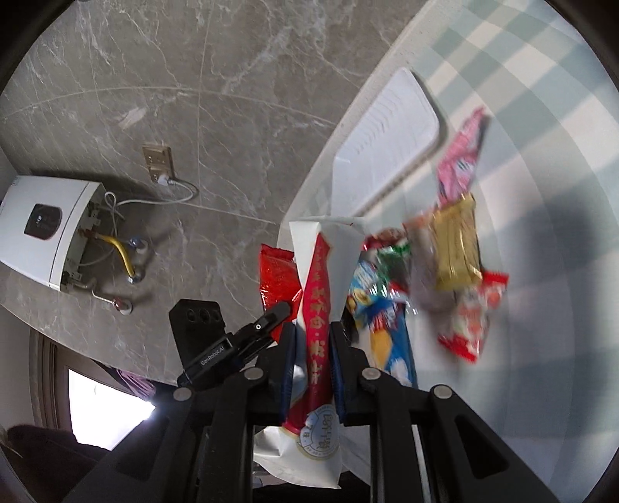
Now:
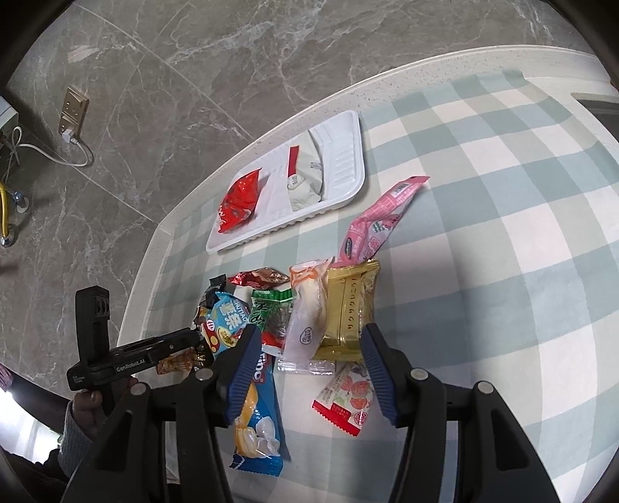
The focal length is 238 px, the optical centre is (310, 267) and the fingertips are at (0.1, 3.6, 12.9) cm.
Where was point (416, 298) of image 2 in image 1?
[510, 220]
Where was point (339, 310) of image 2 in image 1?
[447, 248]
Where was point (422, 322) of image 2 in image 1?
[519, 240]
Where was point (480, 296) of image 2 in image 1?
[563, 204]
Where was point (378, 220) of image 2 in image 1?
[459, 158]
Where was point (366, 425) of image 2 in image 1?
[486, 348]
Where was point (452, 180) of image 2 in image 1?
[508, 101]
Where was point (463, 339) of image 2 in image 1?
[556, 250]
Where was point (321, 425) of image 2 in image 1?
[446, 357]
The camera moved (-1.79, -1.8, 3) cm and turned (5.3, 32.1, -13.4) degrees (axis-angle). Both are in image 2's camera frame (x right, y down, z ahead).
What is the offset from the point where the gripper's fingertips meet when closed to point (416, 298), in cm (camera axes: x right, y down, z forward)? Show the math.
Same point in image 1: (510, 220)
Lens distortion: too large to triangulate
Depth by eye ≈ 16.8 cm
Right of the camera ≈ 8.1 cm
Down from the camera ≈ 2.4 cm
From the fingertips = (right, down, depth) − fingertips = (8.1, 2.4, 16.8) − (0.1, 3.6, 12.9) = (8.0, -1.2, 3.9) cm
Would the fingertips close on that exact spot? no
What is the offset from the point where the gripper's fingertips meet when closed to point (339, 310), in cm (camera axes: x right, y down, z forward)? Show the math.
Same point in image 1: (447, 248)
Lens distortion: too large to triangulate
Depth by eye ≈ 17.5 cm
Right of the camera ≈ 2.2 cm
Down from the camera ≈ 3.3 cm
From the fingertips = (right, down, depth) − fingertips = (2.2, 3.3, 17.5) − (0.1, 3.6, 12.9) = (2.1, -0.3, 4.6) cm
Would the fingertips close on that exact spot? no
